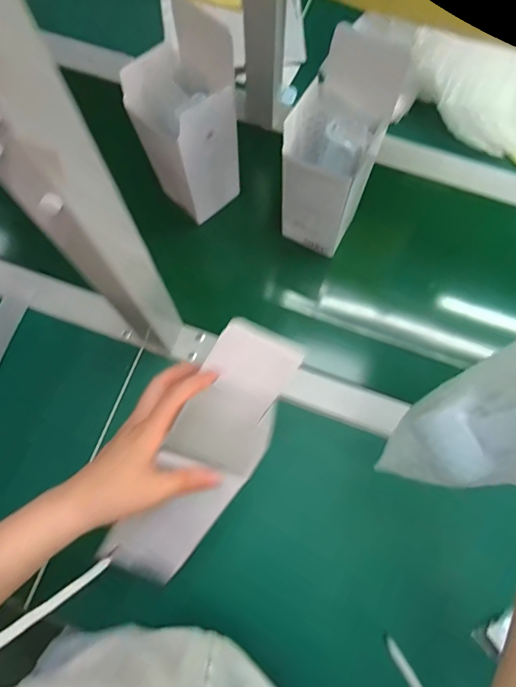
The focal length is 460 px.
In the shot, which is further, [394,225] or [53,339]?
[394,225]

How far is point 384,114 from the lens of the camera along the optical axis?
1.419 feet

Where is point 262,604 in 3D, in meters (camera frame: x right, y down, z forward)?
(0.004, 0.261, 0.464)

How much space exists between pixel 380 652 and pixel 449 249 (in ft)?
2.59

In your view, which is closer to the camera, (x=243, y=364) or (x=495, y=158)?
(x=243, y=364)

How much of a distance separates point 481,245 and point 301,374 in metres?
0.59

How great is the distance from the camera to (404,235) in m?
1.01

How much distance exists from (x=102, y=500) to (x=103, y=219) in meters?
0.20

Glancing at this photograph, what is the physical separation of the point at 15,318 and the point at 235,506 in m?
0.34

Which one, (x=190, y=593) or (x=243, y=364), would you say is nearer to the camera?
(x=243, y=364)

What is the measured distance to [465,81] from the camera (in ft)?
1.84

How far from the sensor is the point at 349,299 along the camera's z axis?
1124 millimetres

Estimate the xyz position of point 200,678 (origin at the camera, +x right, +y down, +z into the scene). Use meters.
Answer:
(-0.035, 0.202, 0.280)

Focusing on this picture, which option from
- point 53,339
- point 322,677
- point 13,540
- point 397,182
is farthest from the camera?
point 397,182

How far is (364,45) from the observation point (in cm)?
40.3

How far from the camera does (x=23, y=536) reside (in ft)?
1.03

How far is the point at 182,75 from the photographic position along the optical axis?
45.5cm

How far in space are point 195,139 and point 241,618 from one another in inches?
18.91

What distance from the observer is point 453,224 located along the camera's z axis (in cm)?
95.4

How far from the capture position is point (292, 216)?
1.763ft

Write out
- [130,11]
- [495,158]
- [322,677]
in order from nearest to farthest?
[322,677] < [495,158] < [130,11]

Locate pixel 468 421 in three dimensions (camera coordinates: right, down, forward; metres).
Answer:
(0.147, 0.054, 0.324)

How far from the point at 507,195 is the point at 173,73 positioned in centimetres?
46.3
